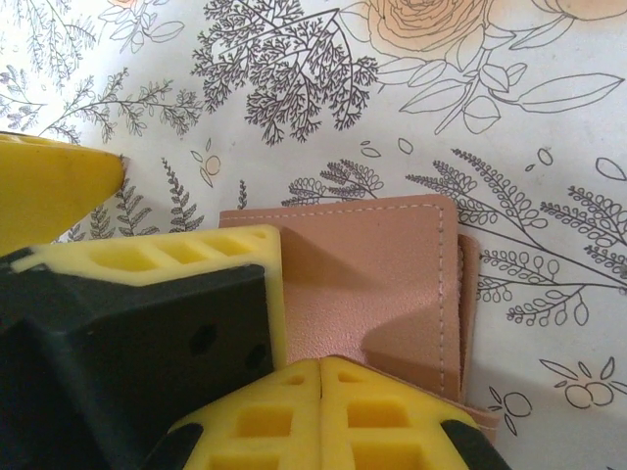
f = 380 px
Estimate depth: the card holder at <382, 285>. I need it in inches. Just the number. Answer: 3.8
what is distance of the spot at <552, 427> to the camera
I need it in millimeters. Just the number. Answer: 86
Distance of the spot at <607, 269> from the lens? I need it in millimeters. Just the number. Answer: 83
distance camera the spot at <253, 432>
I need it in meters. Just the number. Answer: 0.072
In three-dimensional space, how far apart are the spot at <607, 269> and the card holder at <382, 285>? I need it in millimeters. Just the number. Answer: 50
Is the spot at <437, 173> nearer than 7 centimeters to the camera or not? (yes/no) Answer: No.
